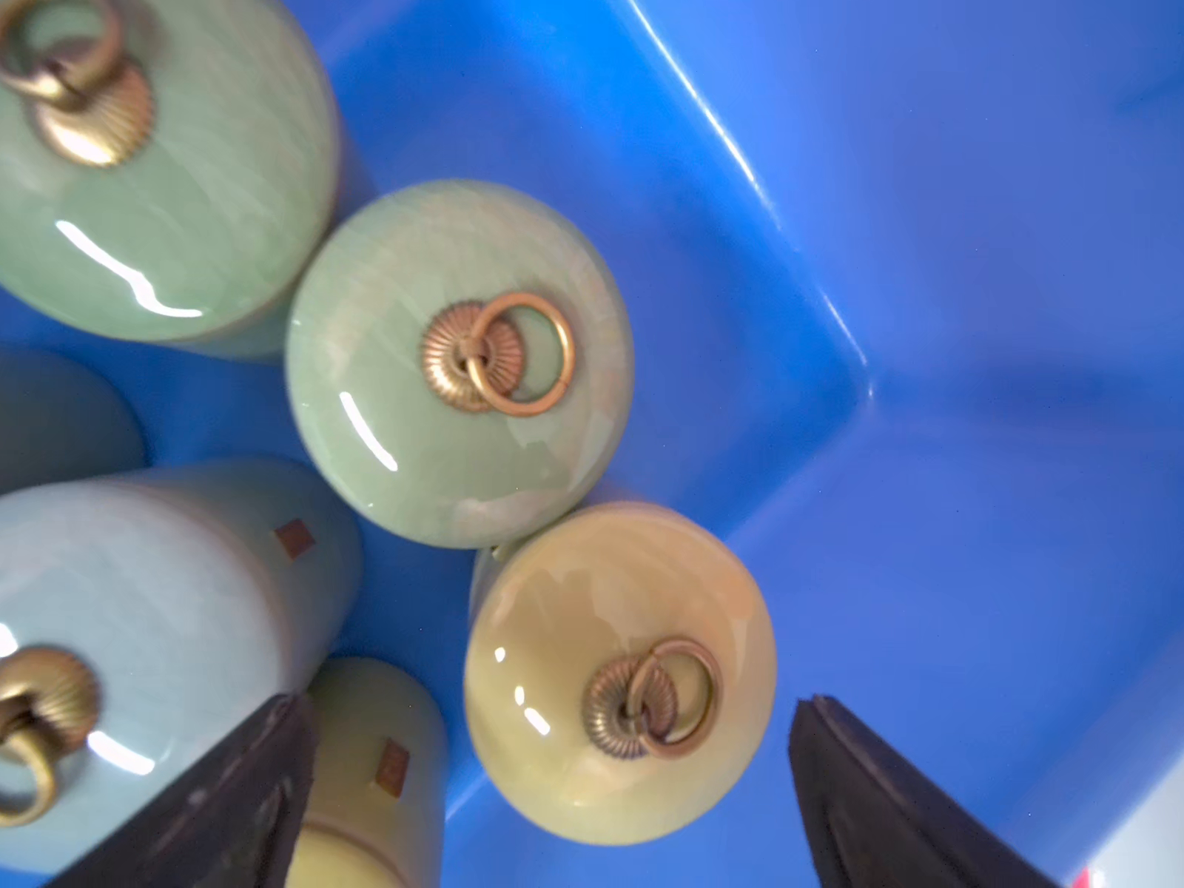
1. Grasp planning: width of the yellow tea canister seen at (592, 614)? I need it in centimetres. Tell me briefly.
7.8 cm or so.
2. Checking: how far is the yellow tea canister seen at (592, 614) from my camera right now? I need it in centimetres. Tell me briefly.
It's 11.4 cm away.
